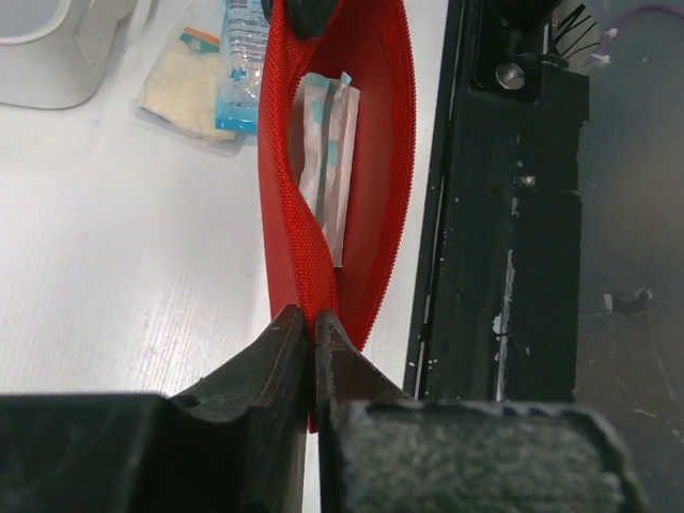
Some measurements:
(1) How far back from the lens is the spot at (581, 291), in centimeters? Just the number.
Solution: 42.0
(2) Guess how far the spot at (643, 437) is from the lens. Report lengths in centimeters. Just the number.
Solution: 39.9
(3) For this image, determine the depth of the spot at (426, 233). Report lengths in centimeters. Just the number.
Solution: 40.4
